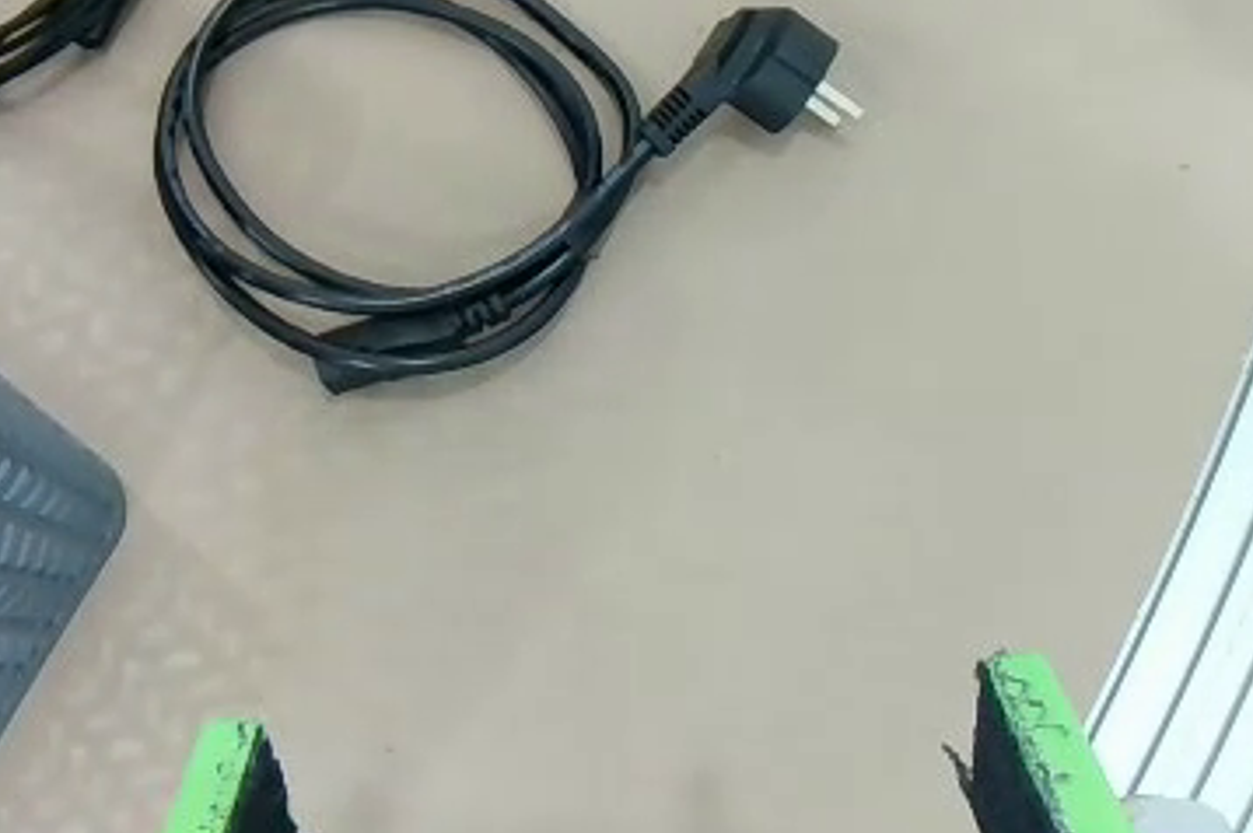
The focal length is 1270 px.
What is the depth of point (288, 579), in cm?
38.0
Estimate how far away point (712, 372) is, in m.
0.40
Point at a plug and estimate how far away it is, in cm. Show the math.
Position in the image: (764, 61)
Edge pixels: (736, 14), (752, 121)
Apparent size = √((752 - 736)² + (121 - 14)²) = 108 px
True size ≈ 3.5 cm
Depth = focal length · true size / apparent size = 1270 · 3.5 / 108 = 41.2 cm
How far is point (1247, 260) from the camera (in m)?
0.40
